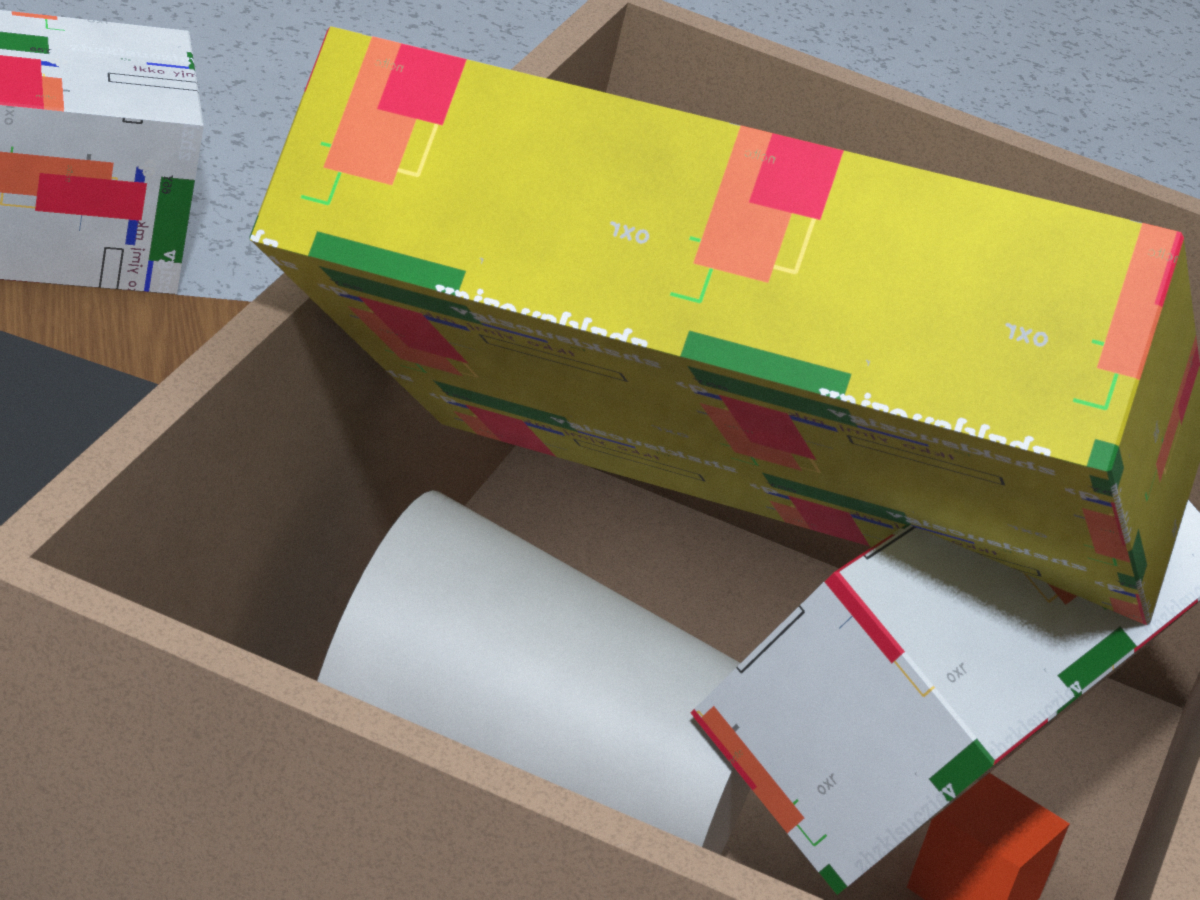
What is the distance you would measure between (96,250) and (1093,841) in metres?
0.398

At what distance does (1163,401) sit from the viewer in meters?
0.654

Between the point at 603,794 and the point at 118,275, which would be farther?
the point at 118,275

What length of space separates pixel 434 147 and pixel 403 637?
0.158 metres

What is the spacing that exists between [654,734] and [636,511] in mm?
216

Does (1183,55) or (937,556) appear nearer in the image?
(937,556)

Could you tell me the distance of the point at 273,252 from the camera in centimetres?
66.9

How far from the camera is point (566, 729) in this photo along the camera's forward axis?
75.8 cm

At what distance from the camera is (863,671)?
2.325 feet

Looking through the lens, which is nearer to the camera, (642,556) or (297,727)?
(297,727)

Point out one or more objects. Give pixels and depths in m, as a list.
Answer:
- cup (537, 670): 0.761 m
- block (988, 847): 0.814 m

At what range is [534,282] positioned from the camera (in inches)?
25.38

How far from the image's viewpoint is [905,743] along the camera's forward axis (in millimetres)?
708

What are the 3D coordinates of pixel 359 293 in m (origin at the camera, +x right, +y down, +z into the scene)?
(-0.057, -0.037, 0.680)

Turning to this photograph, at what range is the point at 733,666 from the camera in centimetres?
77.9

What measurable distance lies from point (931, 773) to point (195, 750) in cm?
19.9

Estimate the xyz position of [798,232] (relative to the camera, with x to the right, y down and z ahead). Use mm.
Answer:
(44, -48, 633)

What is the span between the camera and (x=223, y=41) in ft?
3.918
